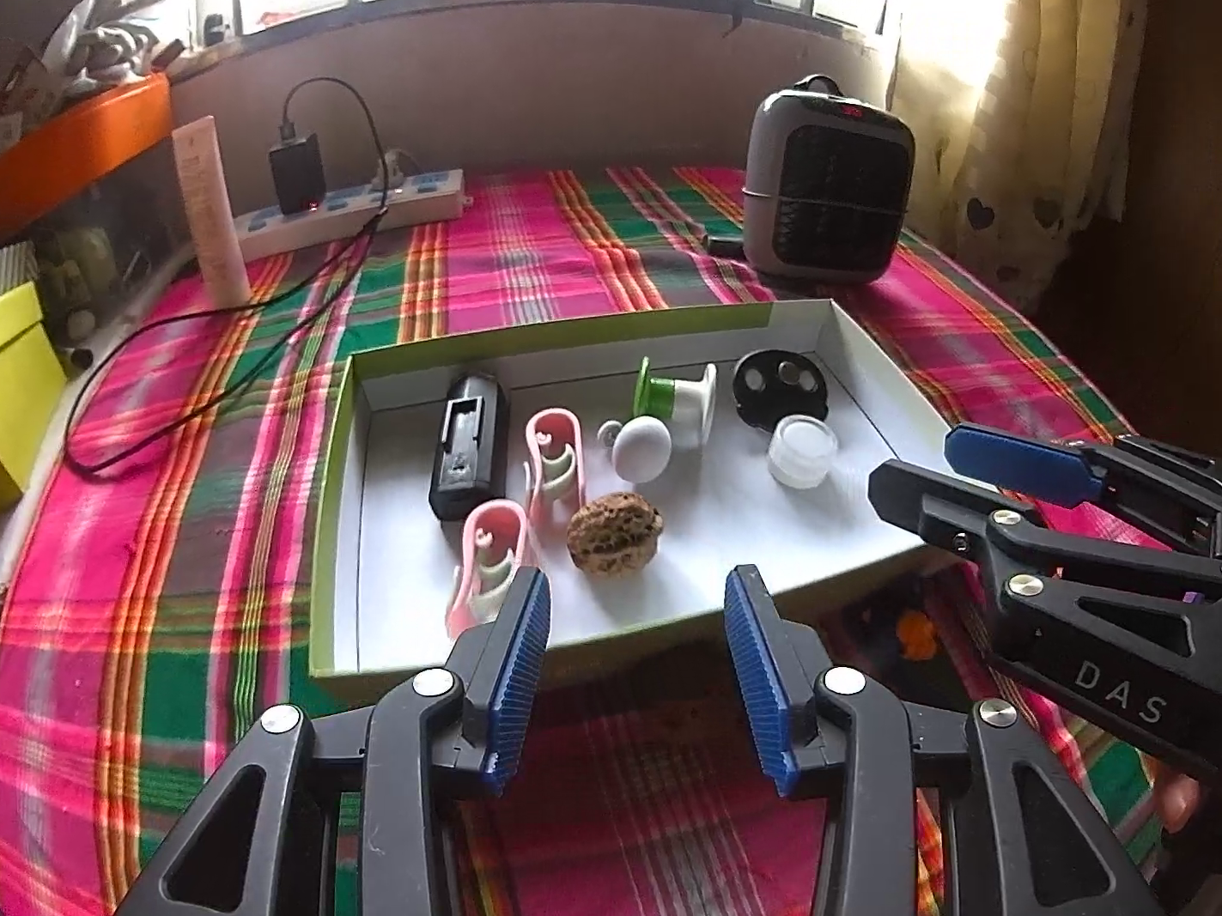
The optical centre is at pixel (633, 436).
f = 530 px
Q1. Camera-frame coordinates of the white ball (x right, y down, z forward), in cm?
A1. [0.3, 0.1, 19.7]

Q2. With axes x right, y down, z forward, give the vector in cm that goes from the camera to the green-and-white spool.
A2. [1.6, -1.9, 21.1]

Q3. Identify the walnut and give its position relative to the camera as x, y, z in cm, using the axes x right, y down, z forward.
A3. [-0.7, 2.7, 16.3]

